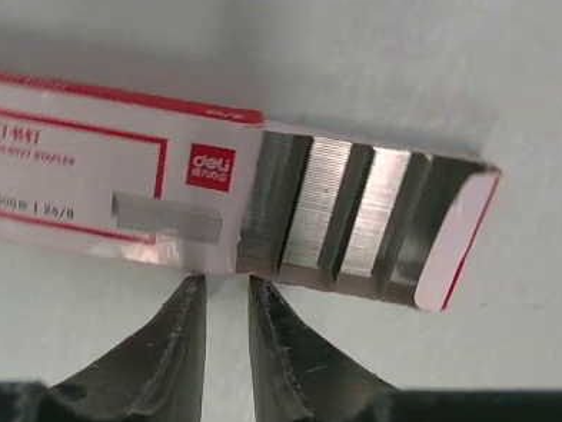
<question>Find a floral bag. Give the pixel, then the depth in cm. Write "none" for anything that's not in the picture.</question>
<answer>none</answer>
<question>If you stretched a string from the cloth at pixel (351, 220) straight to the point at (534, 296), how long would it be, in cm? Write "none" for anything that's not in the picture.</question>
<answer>none</answer>
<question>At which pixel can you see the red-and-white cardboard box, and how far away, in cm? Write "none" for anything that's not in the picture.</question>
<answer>(110, 168), 12 centimeters</answer>
